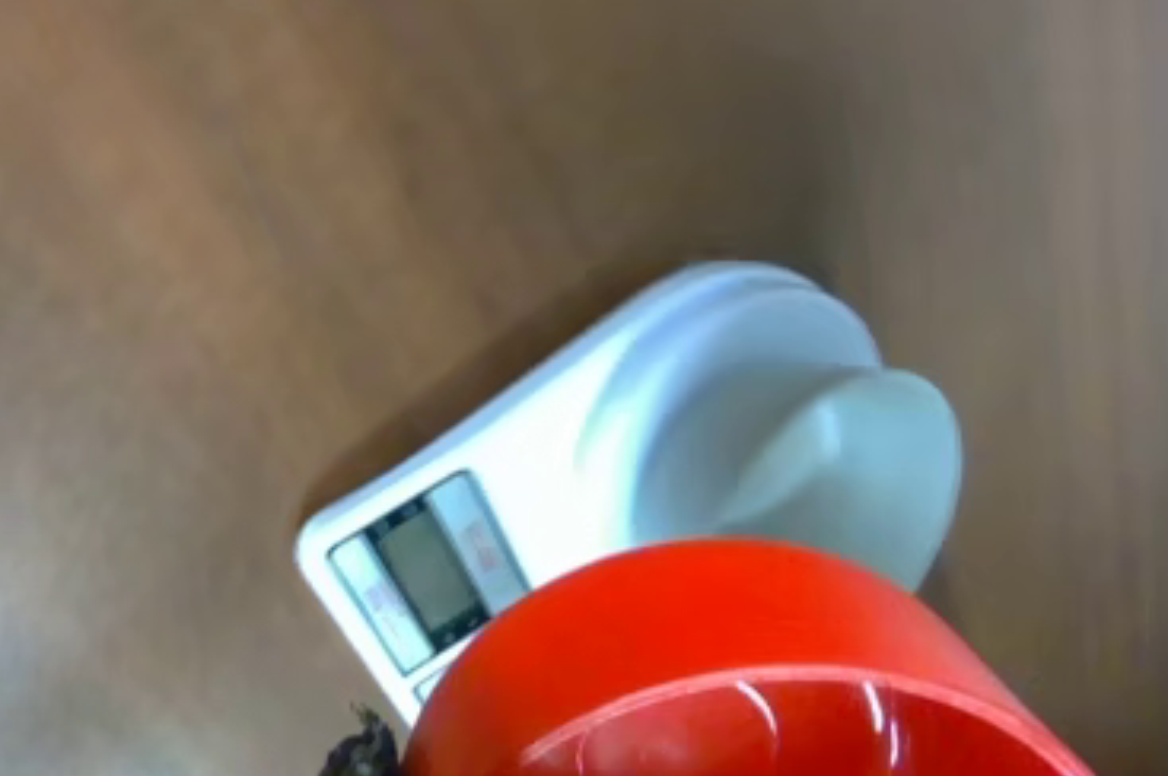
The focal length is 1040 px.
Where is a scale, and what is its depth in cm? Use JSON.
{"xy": [720, 421], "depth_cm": 33.3}
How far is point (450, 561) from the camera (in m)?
0.355
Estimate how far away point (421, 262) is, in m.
0.327
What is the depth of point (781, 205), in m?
0.392
